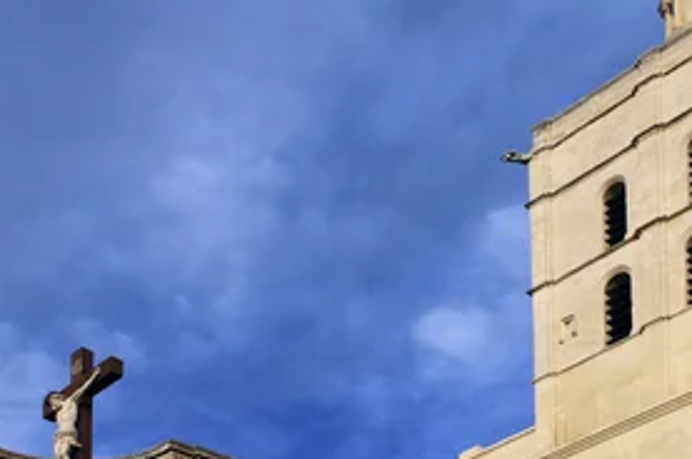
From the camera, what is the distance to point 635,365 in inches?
1698

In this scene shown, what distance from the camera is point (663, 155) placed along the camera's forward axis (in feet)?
148

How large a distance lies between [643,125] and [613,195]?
1.77 m

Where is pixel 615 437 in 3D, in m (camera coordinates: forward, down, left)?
(42.25, 4.36, -5.63)

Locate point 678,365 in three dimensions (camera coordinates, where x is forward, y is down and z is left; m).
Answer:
(42.25, 2.85, -6.95)

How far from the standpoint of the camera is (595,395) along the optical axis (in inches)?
1729

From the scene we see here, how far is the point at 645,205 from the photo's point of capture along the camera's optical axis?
44960 millimetres

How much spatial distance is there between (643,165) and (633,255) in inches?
86.4

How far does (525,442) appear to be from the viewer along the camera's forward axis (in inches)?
1788

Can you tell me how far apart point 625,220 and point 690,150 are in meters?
2.24

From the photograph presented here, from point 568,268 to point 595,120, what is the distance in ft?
12.3

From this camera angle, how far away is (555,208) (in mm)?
47369

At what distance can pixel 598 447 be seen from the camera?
4258 centimetres

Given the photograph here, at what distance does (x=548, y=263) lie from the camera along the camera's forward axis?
46.7m

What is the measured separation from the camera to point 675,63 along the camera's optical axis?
45.9 metres

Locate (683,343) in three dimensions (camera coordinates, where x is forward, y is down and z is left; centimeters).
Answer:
(4239, 239, -708)

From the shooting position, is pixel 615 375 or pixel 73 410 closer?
pixel 73 410

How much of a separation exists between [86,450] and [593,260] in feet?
61.6

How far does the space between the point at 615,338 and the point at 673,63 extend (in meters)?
6.53

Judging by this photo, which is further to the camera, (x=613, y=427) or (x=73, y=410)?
(x=613, y=427)
